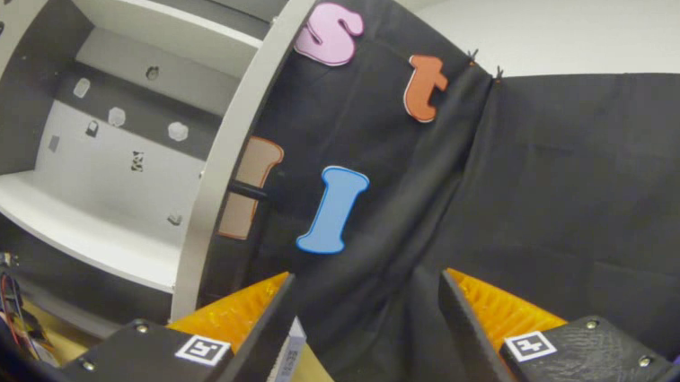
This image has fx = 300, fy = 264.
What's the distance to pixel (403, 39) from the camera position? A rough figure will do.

34 in or so.

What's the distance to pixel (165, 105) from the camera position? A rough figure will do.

20 in or so.

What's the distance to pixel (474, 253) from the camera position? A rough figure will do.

36 in or so.

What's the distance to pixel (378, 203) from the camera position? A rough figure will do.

38 in or so.

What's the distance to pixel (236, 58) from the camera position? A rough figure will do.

17 in or so.

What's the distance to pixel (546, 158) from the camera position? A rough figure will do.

32 in or so.

